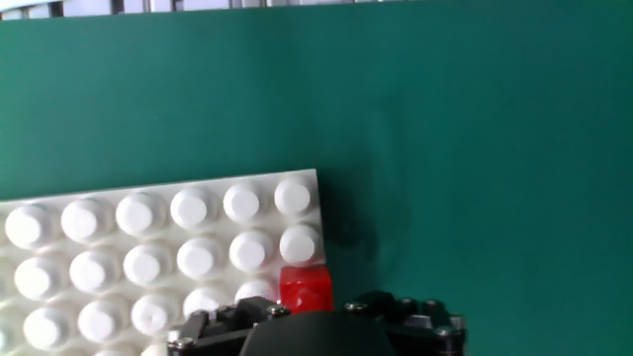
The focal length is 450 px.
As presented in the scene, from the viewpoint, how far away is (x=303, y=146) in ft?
1.017

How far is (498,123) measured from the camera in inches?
12.75

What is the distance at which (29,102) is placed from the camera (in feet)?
0.944

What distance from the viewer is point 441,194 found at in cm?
32.5

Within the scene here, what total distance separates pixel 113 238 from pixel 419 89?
0.230 meters

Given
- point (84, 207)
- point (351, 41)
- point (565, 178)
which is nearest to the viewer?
point (84, 207)

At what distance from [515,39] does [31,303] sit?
1.219ft

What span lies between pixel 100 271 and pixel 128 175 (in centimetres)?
6.4

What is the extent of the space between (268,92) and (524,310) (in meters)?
0.250

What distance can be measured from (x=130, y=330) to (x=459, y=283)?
0.763 ft

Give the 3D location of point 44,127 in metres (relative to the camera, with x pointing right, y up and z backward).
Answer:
(-0.179, 0.037, -0.290)

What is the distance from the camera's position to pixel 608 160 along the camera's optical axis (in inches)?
13.28

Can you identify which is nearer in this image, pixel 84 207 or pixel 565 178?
pixel 84 207

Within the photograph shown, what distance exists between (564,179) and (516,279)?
8.3cm

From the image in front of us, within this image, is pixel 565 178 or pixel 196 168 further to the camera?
pixel 565 178

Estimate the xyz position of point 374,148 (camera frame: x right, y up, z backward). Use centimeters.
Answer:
(3.8, 2.5, -31.6)

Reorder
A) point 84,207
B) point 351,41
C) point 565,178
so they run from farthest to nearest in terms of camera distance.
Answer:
point 565,178 → point 351,41 → point 84,207

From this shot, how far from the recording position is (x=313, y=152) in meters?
0.311

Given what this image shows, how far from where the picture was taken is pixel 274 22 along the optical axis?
0.303m

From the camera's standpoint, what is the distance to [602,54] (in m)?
0.328

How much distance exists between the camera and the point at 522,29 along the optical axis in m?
0.321

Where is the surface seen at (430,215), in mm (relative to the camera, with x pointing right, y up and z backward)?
(81, -22, -327)

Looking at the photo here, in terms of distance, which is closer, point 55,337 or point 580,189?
point 55,337
